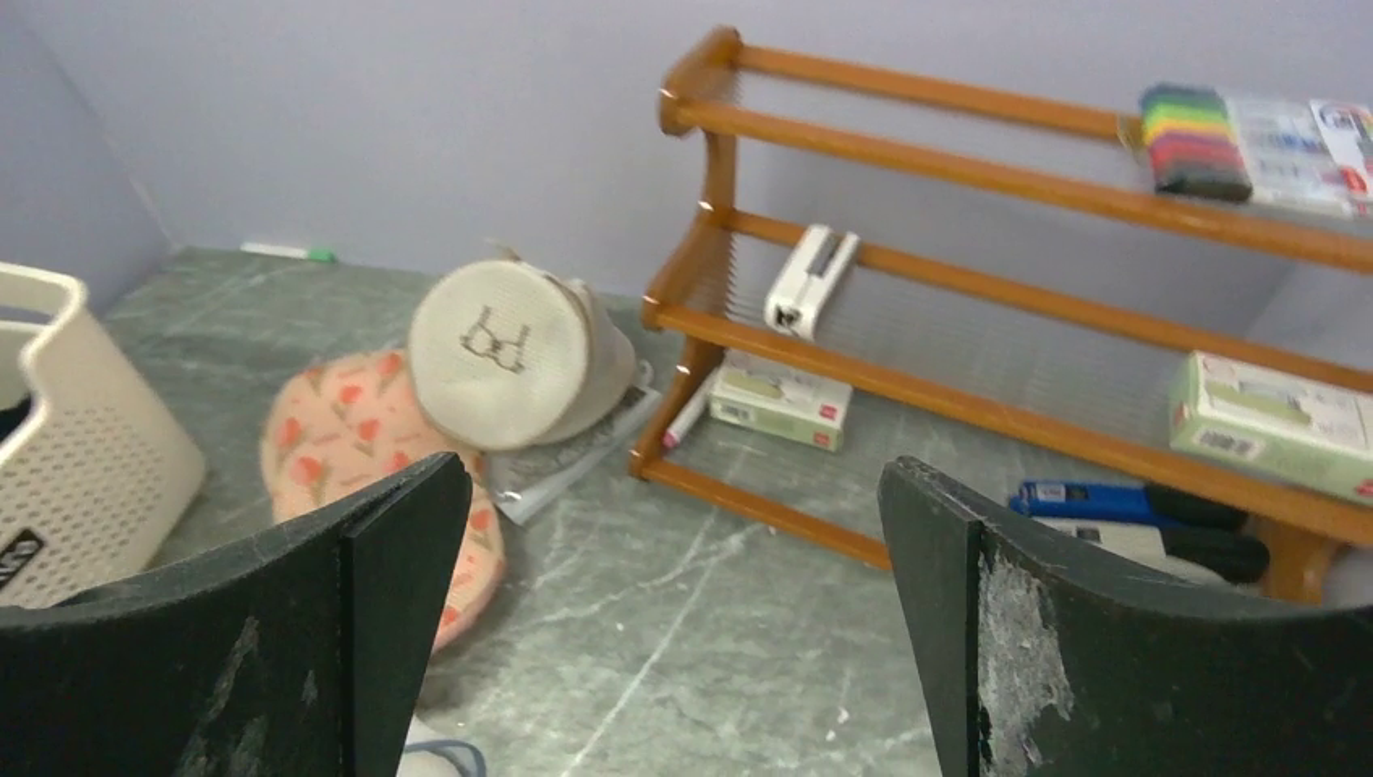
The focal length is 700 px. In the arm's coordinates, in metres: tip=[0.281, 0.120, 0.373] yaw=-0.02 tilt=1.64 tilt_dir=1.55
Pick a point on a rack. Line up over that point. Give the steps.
Rack: pixel (1309, 522)
Going straight down, the gripper lands: below the image
Gap right in the image ≈ 0.342 m
Gap up in the image ≈ 0.127 m
Image right, in the arm's axes = (cos(yaw), sin(yaw)) = (cos(-0.02), sin(-0.02)) = (1.000, -0.020)
Image up, in the arm's axes = (-sin(yaw), cos(yaw)) = (0.020, 1.000)
Move = gap right * image right + gap up * image up = 0.342 * (1.000, -0.020) + 0.127 * (0.020, 1.000) = (0.345, 0.120) m
New position = tip + move = (0.281, 0.120) + (0.345, 0.120) = (0.626, 0.240) m
Length of the move = sqrt(0.345^2 + 0.120^2) = 0.365 m
Lined up to begin with (within 0.02 m)? 0.365 >= 0.02, so no
